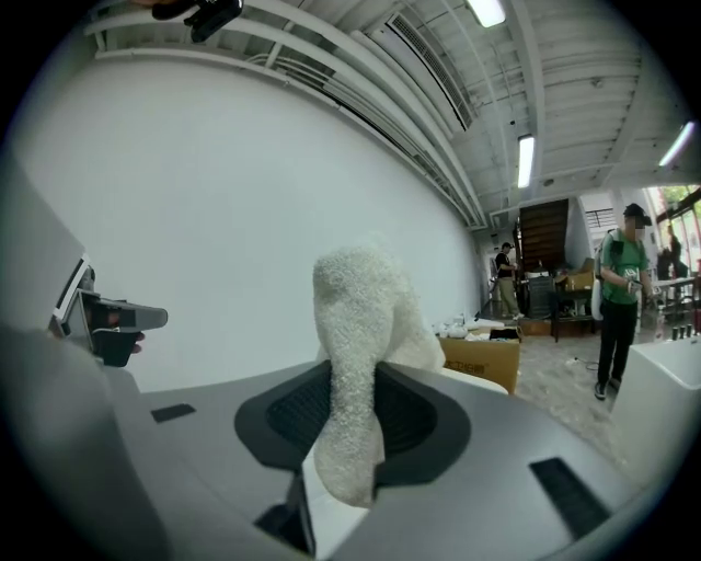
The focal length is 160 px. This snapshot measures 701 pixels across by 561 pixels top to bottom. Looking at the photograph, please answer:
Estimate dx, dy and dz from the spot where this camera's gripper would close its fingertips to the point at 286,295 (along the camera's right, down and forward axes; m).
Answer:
(-0.285, 0.007, 0.586)

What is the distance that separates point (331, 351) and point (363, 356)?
0.020 meters

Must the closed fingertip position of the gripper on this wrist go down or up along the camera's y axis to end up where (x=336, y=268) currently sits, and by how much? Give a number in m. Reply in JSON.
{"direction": "up", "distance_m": 0.061}

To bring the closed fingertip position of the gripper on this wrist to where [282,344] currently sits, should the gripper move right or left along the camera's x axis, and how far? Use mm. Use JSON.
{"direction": "left", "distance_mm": 300}

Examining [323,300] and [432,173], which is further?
[432,173]

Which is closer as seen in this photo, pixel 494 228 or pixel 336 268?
pixel 336 268

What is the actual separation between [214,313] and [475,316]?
4406 millimetres

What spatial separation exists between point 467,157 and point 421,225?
1471 millimetres

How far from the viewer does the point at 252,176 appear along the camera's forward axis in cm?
60.7

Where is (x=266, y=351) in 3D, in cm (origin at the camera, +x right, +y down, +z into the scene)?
(-35.7, 28.7, 61.0)

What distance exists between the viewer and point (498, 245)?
3.675 m

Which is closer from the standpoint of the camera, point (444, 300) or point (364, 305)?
point (364, 305)

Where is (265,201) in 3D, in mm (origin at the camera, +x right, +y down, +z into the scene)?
(-392, -359, 650)

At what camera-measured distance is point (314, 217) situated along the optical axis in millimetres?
816

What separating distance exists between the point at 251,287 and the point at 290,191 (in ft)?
1.633

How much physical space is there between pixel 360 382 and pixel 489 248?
17.919 feet

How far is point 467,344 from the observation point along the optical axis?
45.09 inches

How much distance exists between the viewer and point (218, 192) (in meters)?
0.512

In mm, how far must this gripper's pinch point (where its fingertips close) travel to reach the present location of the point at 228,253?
661

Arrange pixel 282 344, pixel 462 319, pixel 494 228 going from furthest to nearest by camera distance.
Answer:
1. pixel 494 228
2. pixel 462 319
3. pixel 282 344

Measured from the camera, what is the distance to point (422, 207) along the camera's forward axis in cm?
171.5

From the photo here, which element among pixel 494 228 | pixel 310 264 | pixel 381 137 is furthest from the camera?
pixel 494 228

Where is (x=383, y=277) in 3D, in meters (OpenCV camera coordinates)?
(0.020, -0.002, 0.107)

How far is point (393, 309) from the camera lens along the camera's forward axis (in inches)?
4.27

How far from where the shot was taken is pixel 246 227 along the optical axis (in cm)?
59.4

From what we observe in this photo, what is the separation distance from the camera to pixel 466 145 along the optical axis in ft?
5.051

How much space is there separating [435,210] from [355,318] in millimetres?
2401
